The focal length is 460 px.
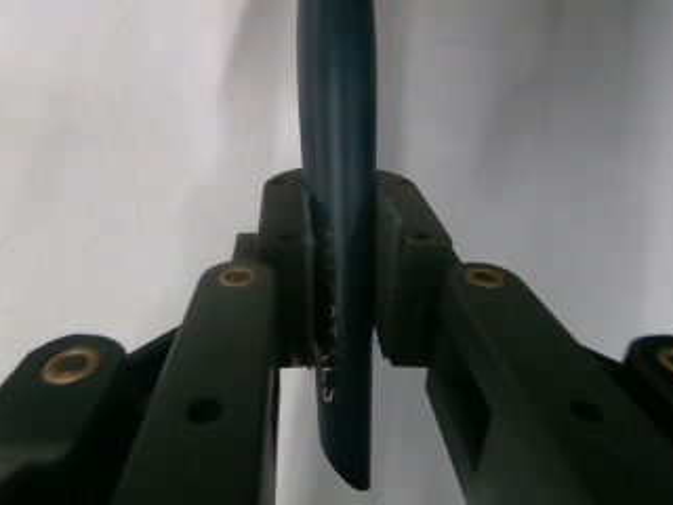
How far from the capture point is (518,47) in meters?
0.160

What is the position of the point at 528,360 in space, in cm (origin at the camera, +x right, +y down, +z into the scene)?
(2.6, 1.5, 6.3)

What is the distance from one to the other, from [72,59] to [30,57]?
0.015 m

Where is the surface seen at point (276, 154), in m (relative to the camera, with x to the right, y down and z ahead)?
(-0.020, -0.032, 0.148)

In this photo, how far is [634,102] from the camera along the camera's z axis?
157 millimetres

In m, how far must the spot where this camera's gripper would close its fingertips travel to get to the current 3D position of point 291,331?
0.029

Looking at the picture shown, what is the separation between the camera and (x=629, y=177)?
0.151 m

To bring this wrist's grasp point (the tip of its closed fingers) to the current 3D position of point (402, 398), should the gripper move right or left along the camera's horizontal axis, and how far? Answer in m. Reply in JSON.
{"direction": "right", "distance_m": 0.021}

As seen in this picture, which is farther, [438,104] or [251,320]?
[438,104]

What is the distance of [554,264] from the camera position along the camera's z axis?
0.143 meters

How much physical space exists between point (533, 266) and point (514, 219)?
0.050ft

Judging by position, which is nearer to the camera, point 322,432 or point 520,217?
point 322,432

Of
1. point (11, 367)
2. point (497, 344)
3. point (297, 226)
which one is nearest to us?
point (497, 344)

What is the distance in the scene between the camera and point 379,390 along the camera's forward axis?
0.437 feet

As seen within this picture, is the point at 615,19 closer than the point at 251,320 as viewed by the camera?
No

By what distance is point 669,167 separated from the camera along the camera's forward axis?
152mm

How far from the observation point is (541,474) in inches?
2.05

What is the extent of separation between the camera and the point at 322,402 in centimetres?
10.4

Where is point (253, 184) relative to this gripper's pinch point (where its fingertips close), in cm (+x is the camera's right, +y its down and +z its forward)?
(-2.5, -1.7, 3.7)

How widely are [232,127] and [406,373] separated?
95 millimetres

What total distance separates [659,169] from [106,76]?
0.186 meters

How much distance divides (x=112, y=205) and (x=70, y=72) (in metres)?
0.052

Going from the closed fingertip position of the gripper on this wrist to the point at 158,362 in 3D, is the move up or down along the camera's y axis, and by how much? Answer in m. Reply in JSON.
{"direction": "down", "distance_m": 0.023}

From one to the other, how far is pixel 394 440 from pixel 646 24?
0.164 meters

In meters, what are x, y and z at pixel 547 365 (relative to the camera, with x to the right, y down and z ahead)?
(0.028, 0.015, 0.062)

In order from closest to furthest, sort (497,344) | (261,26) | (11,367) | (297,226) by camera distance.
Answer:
(497,344) → (297,226) → (11,367) → (261,26)

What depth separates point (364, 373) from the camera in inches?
4.04
